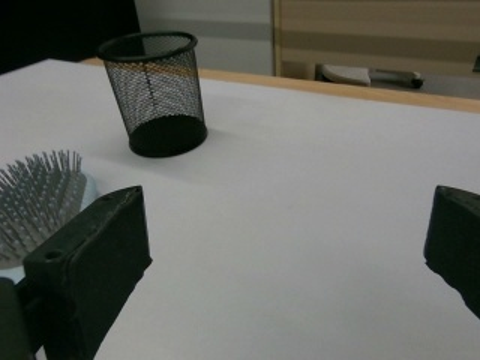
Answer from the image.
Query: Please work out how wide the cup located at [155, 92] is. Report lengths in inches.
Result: 3.0 inches
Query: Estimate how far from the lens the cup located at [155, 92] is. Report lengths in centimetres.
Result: 28.4 centimetres
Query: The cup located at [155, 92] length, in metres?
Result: 0.123 metres
